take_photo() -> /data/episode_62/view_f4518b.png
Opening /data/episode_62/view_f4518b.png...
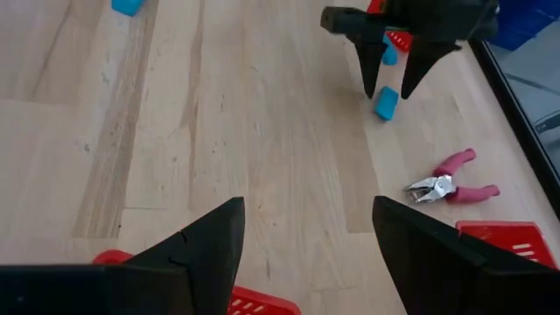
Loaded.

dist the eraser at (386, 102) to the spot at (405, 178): 9.5 cm
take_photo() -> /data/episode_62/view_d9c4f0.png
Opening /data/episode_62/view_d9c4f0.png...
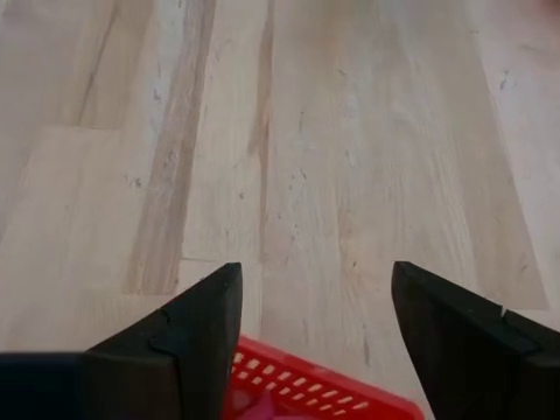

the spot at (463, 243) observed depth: 24.9 cm
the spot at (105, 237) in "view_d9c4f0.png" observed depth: 20.8 cm
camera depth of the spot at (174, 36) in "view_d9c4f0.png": 27.8 cm
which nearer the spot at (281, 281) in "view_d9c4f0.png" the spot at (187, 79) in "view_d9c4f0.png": The spot at (281, 281) in "view_d9c4f0.png"
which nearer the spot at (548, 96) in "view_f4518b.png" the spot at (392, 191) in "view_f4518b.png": The spot at (392, 191) in "view_f4518b.png"
